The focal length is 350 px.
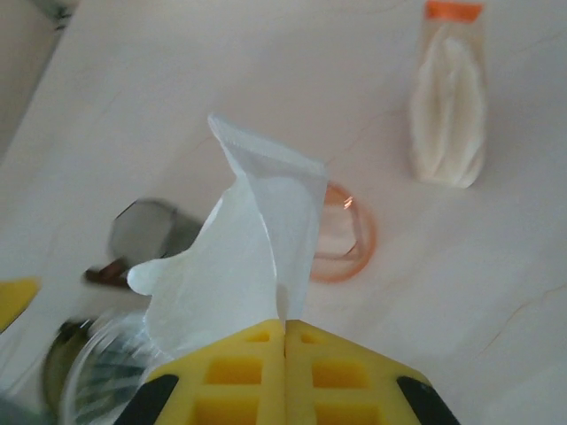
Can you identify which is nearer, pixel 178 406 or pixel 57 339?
pixel 178 406

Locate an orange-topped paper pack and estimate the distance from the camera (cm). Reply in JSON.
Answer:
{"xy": [448, 114], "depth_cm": 32.7}

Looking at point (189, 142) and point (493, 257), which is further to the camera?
point (189, 142)

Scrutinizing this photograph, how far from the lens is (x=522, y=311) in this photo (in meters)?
0.335

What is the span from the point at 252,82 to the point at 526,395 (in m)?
0.489

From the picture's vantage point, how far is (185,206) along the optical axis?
481 mm

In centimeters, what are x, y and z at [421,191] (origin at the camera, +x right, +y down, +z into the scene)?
(15.9, -2.4, 39.7)

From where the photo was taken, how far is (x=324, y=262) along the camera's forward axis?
0.402 m

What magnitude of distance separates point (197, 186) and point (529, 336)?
0.417 m

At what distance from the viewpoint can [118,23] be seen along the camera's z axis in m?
0.648

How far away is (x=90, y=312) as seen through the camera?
0.472m

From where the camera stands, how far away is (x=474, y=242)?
0.365 meters

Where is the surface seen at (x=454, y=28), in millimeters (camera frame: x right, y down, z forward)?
(157, -166, 312)

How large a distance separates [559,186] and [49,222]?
683mm

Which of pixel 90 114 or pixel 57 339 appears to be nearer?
pixel 57 339

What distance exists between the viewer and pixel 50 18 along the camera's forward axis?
74.4cm

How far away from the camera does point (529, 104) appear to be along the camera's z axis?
1.287 feet

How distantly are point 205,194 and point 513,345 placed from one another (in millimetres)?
388
